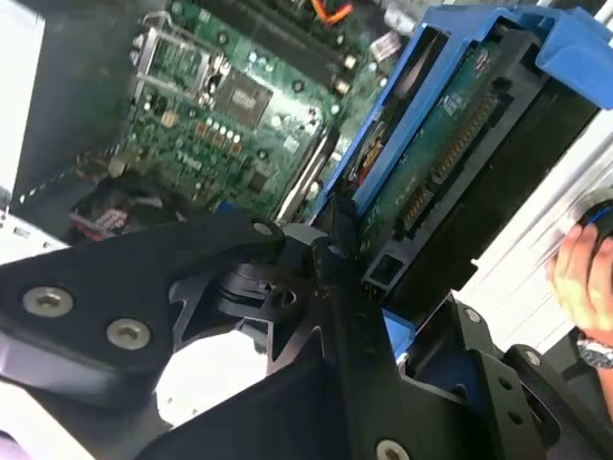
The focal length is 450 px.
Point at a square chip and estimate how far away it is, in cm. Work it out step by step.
Pixel: (243, 99)
Edges: (221, 87), (264, 110)
Size in the image = √((264 − 221)² + (110 − 87)²) = 49 px
True size ≈ 4.3 cm
Distance = focal length × true size ÷ size in the image = 450 × 4.3 ÷ 49 = 39.5 cm
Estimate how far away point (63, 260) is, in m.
0.073
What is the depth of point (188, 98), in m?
0.410
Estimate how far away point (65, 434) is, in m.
0.060
